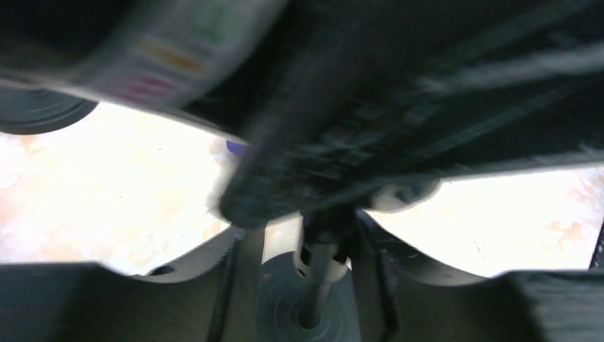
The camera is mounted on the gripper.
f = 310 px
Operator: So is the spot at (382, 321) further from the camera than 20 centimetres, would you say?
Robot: no
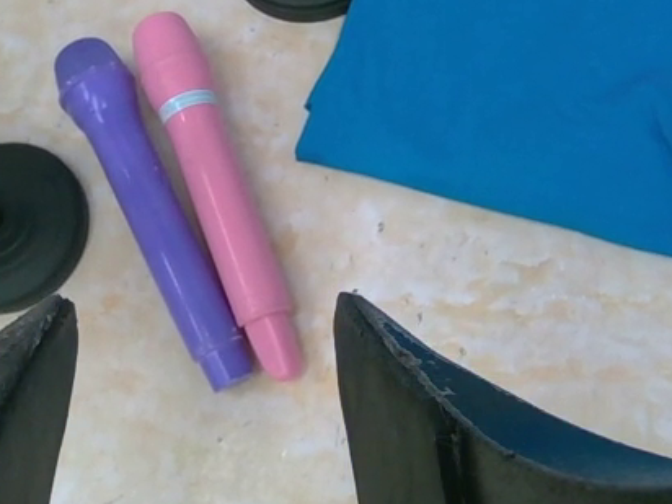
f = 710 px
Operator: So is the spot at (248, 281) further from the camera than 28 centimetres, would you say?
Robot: yes
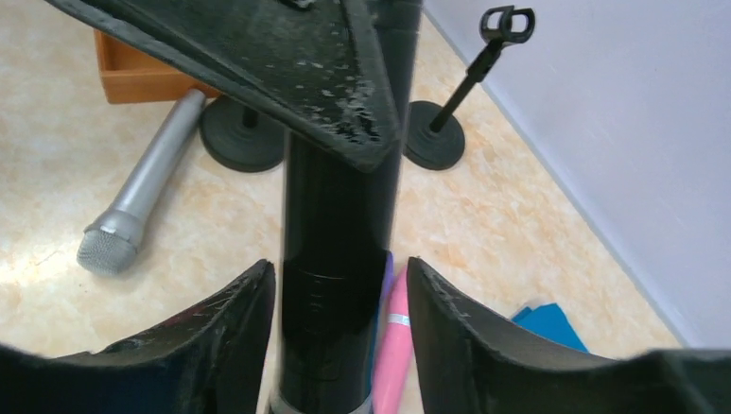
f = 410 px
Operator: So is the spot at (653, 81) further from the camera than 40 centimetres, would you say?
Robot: yes
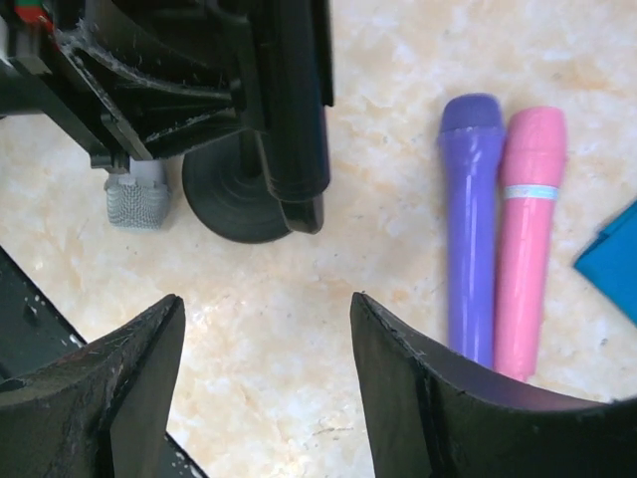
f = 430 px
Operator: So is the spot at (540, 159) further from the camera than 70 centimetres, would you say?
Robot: no
